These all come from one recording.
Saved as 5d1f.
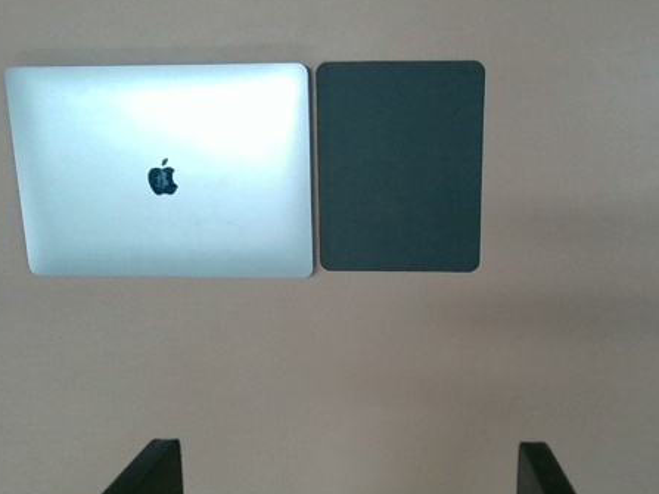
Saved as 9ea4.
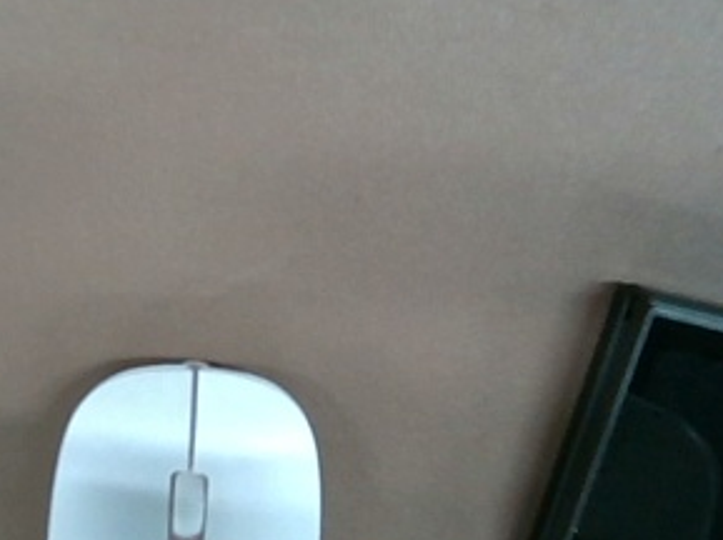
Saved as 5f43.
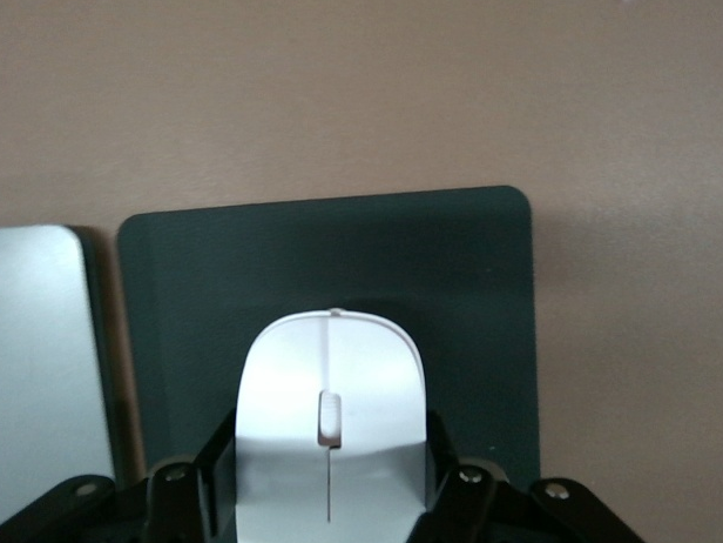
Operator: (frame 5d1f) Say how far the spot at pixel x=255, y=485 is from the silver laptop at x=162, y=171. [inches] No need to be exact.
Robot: approx. 14 inches
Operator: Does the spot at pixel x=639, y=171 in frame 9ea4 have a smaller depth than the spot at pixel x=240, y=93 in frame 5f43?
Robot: no
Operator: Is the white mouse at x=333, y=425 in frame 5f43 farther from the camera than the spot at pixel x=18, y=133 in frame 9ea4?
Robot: no
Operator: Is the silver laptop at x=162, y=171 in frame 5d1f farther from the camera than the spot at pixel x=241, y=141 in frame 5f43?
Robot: yes
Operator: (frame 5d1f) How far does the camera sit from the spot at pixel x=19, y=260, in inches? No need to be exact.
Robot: approx. 25 inches
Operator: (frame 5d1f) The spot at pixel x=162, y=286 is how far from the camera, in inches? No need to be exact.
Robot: approx. 25 inches
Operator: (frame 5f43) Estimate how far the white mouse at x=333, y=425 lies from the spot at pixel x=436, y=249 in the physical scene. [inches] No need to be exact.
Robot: approx. 3 inches
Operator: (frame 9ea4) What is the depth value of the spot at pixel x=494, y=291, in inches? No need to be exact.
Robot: approx. 9 inches
